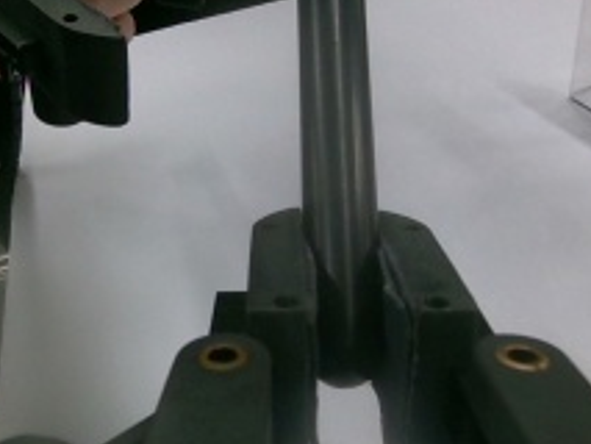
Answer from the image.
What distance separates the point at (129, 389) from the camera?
22.8 cm.
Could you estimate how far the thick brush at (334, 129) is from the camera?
10.1 cm.
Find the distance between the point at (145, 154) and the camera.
35.7 cm.
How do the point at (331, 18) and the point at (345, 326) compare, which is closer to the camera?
The point at (345, 326).
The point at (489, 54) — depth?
38.2 cm.
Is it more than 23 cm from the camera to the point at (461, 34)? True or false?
True.
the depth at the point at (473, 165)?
29.9 cm.
